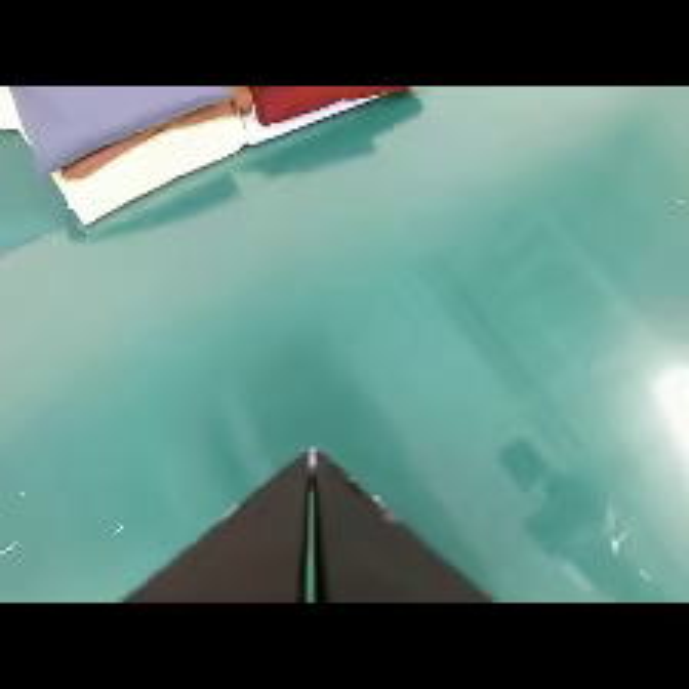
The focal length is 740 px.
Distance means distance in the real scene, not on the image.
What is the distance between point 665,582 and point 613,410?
0.429ft

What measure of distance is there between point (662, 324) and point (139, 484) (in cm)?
43.8

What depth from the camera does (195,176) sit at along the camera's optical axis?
70.4cm

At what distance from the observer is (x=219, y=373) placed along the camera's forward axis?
0.602m

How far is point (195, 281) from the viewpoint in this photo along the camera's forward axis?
0.647m

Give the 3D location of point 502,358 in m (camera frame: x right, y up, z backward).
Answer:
(0.147, -0.002, -0.597)

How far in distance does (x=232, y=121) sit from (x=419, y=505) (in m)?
0.407

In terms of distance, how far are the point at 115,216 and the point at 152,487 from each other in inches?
10.49

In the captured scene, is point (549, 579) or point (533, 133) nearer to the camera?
point (549, 579)

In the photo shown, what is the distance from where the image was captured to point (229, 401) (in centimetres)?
58.9

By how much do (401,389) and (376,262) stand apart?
129 millimetres

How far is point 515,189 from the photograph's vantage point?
690 mm

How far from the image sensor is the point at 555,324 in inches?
24.03

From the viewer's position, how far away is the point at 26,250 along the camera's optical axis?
659 mm

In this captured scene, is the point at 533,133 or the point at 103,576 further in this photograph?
the point at 533,133

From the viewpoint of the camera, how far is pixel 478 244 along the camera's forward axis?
2.169 feet

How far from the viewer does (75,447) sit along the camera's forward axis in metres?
0.569

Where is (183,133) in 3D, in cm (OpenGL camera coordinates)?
(-13.0, 21.0, -69.6)

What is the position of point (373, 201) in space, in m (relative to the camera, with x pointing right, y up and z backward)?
(0.049, 0.145, -0.691)

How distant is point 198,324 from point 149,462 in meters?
0.128
